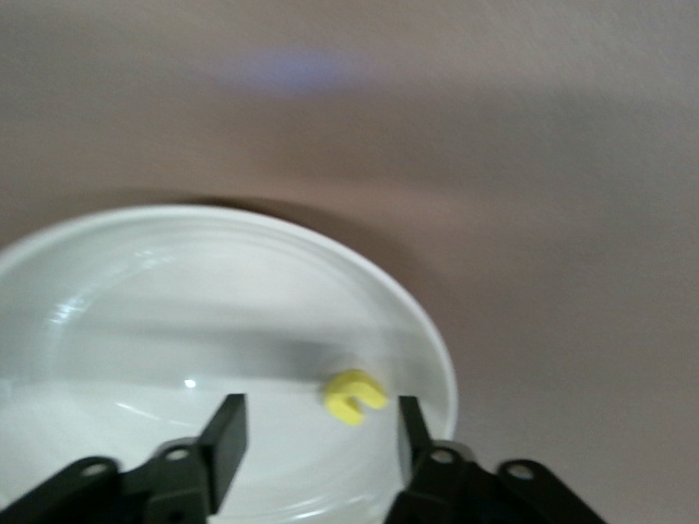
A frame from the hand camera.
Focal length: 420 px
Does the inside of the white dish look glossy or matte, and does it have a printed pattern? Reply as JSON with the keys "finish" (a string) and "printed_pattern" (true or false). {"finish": "glossy", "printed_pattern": false}
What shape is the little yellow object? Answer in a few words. A curved U or C shape
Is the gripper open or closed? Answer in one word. Open
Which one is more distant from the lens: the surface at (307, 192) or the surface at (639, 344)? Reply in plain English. The surface at (639, 344).
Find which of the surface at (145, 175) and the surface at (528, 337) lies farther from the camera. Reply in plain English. The surface at (528, 337), it's more distant.
